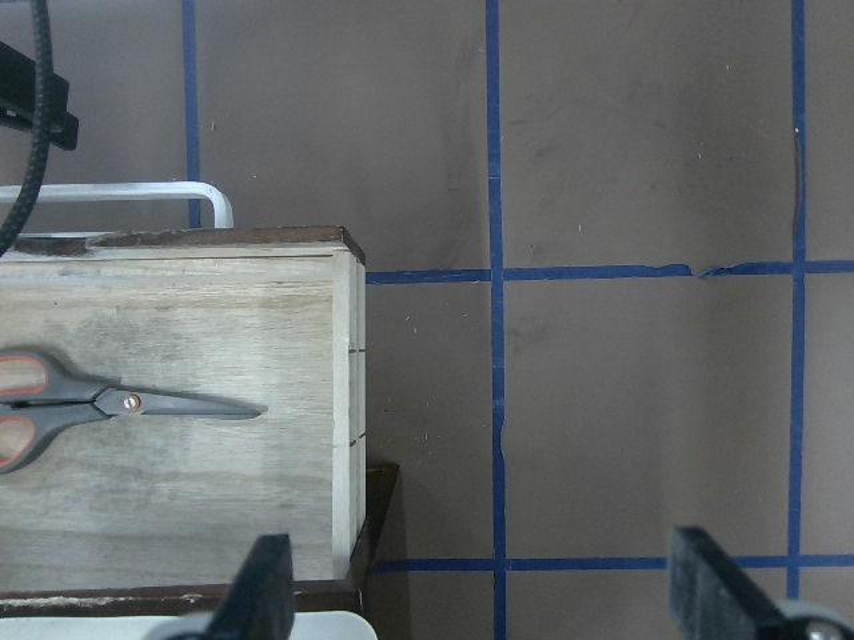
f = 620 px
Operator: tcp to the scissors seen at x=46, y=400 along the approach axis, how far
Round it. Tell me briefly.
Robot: The gripper's remaining advance to be level with the scissors seen at x=46, y=400 is 22 cm.
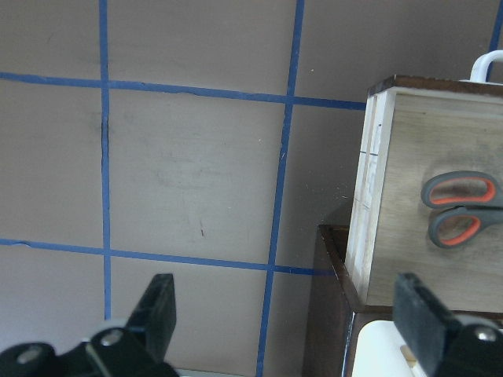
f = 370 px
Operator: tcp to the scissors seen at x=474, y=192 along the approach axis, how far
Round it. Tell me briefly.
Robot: The gripper's remaining advance to be level with the scissors seen at x=474, y=192 is 21 cm.
